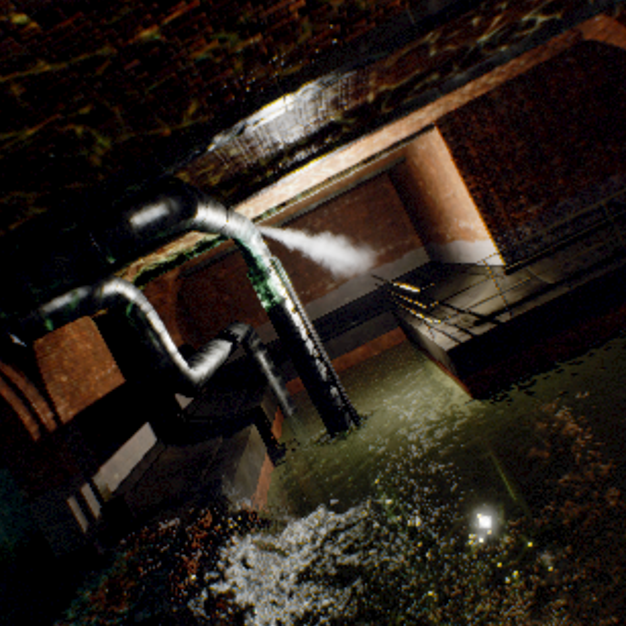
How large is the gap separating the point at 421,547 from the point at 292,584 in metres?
4.79

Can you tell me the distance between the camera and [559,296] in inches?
532

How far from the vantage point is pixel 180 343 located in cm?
2117

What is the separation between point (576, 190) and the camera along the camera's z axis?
1561 centimetres

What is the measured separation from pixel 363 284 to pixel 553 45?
12.4 meters

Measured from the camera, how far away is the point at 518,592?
13.2m

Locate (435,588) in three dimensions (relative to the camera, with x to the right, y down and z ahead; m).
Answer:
(2.73, 6.33, 15.15)

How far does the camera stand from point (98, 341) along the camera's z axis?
1511 centimetres

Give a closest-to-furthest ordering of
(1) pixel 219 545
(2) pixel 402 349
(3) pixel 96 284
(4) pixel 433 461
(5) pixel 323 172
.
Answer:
(3) pixel 96 284
(1) pixel 219 545
(5) pixel 323 172
(4) pixel 433 461
(2) pixel 402 349

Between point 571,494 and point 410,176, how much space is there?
11035 mm

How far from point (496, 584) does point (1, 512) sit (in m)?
10.0

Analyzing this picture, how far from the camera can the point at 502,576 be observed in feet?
45.8

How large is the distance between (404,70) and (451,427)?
49.4 ft

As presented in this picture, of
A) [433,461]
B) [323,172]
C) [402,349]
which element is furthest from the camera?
[402,349]

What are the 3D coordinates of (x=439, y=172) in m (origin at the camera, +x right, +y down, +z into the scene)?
(3.18, -3.60, 17.26)

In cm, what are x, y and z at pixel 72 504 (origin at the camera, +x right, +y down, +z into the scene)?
(-410, 326, 1067)

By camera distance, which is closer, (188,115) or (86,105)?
(86,105)

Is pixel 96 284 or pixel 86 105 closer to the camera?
pixel 86 105

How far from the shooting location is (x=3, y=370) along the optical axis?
10258 mm

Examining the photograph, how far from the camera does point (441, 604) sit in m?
14.4

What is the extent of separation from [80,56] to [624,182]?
1438 cm

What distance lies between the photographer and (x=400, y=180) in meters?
23.2

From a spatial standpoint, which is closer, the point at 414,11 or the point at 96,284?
the point at 414,11
